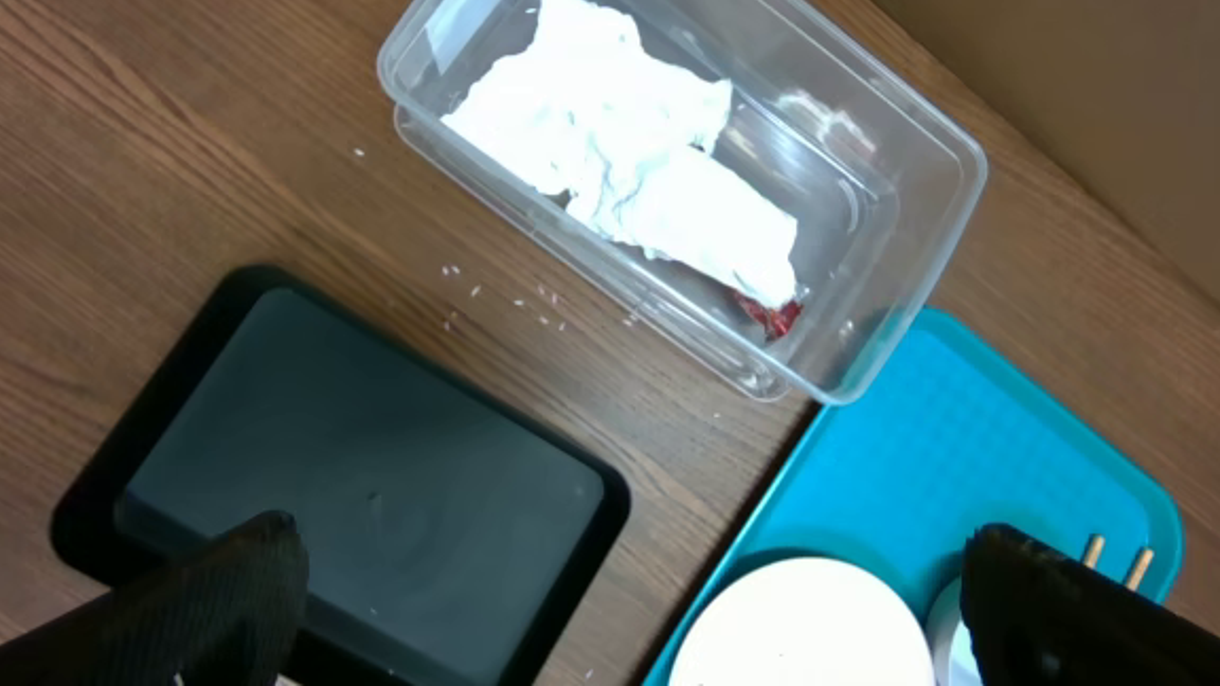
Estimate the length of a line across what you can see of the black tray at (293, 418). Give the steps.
True span: about 28.8 cm
Opposite edges: (139, 396), (554, 642)
Span in pixels = sqrt((554 - 139)^2 + (642 - 396)^2) = 482 px
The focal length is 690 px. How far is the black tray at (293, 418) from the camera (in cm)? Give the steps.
Depth = focal length * true span / span in pixels = 690 * 28.8 / 482 = 41.2 cm
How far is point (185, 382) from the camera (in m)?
0.404
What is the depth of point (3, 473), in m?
0.383
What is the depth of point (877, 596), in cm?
46.4
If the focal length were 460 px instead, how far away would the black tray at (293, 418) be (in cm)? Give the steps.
Depth = focal length * true span / span in pixels = 460 * 28.8 / 482 = 27.5 cm
